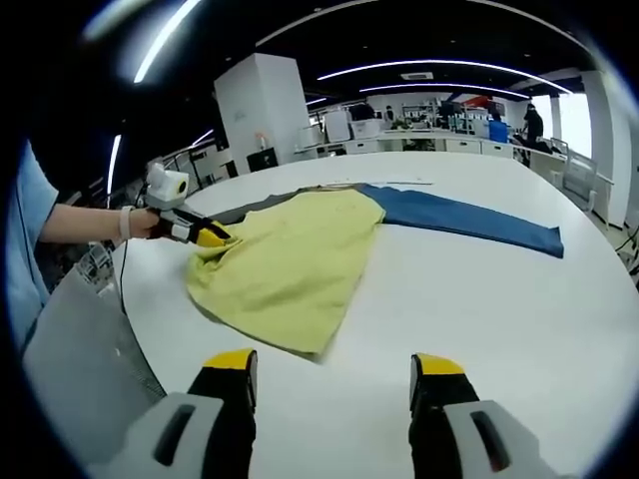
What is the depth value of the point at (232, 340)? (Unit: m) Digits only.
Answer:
0.18
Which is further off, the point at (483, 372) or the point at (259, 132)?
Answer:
point at (259, 132)
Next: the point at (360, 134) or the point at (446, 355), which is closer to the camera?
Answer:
point at (446, 355)
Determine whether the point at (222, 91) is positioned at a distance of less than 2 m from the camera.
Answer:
No
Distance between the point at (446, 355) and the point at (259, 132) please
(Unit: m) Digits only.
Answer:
3.31
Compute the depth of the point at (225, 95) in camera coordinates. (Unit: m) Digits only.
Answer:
2.40
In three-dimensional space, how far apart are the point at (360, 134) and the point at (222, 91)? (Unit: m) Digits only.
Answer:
2.55
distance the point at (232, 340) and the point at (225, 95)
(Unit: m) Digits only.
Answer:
3.88
